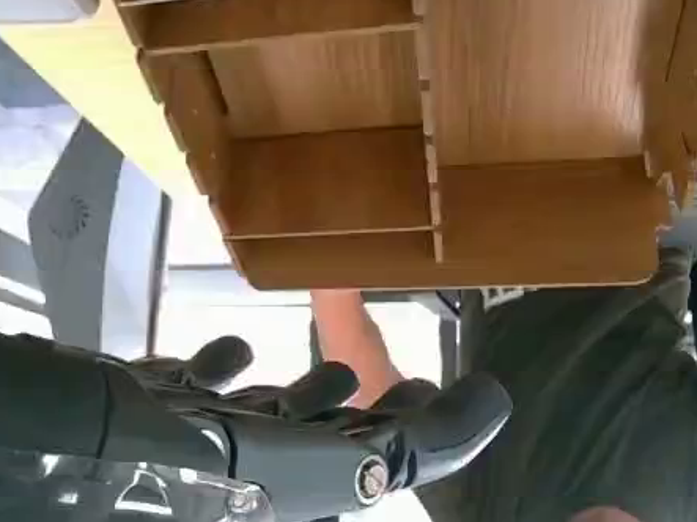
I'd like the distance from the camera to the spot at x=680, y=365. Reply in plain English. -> The z-distance from the camera to the spot at x=680, y=365 is 1041 mm.
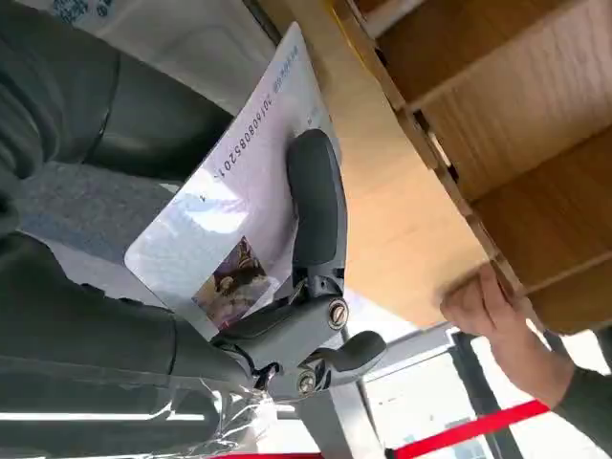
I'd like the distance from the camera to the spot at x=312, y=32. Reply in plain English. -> The z-distance from the camera to the spot at x=312, y=32 is 190 mm.
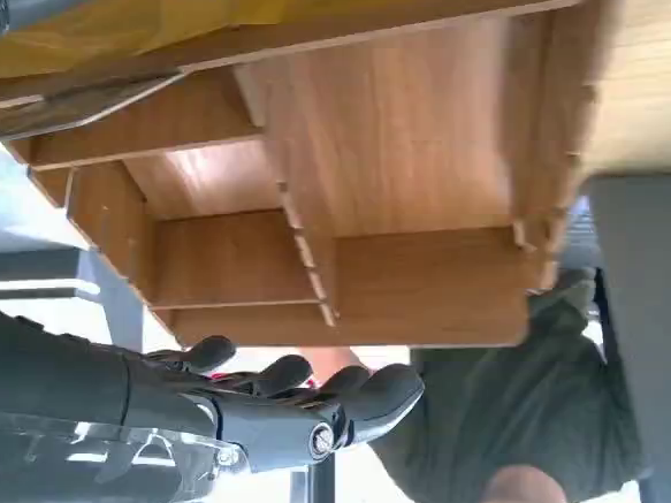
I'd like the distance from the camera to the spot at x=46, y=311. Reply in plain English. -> The z-distance from the camera to the spot at x=46, y=311 is 2962 mm.
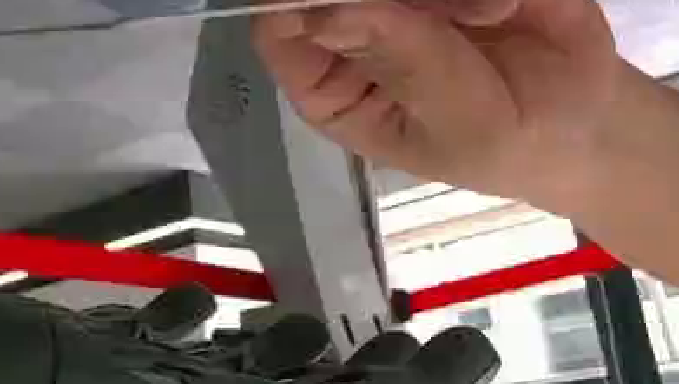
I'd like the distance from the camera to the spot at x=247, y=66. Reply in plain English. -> The z-distance from the camera to the spot at x=247, y=66 is 1313 mm.
